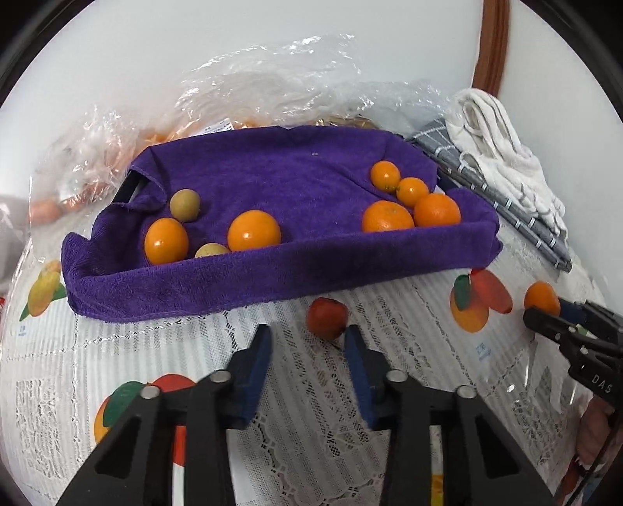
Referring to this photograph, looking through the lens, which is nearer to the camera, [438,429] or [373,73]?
[438,429]

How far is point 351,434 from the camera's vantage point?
0.10 metres

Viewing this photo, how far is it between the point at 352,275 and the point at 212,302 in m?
0.09

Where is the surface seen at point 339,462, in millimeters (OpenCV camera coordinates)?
(15, 93, 88)

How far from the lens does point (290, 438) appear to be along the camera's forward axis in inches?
3.75

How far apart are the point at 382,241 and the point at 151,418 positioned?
13.9 cm

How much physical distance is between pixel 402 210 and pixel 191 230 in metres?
0.16

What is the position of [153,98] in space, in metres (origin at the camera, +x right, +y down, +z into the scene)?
(-0.224, -0.249, 0.224)

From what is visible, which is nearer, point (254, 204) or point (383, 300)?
point (383, 300)

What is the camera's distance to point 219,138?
0.23 m

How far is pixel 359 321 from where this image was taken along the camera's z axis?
140 mm

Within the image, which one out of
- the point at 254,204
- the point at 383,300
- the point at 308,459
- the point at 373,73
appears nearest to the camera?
the point at 308,459

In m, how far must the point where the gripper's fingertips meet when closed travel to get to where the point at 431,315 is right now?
0.09

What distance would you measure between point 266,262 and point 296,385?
2.57 inches

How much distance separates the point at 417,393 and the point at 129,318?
159 mm

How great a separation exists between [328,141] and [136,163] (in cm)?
22.7

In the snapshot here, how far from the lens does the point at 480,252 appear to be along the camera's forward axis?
17.0 cm

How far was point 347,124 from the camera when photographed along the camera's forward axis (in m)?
0.29

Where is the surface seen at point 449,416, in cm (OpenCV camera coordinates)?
(4.9, 5.0, 6.0)

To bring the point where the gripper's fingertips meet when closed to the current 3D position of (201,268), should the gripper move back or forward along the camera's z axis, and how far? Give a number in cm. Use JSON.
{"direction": "back", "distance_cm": 1.9}

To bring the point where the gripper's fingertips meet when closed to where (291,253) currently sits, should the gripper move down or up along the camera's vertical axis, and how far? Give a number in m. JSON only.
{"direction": "up", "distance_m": 0.044}

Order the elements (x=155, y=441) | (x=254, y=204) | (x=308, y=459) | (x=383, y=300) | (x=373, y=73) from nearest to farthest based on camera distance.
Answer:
(x=155, y=441) < (x=308, y=459) < (x=383, y=300) < (x=254, y=204) < (x=373, y=73)

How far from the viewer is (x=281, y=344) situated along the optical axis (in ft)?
0.42

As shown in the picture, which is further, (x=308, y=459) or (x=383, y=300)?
(x=383, y=300)

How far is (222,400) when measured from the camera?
6.8 centimetres

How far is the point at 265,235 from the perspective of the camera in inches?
5.48

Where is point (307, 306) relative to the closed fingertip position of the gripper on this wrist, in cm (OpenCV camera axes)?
(0.0, -1.3, 1.2)
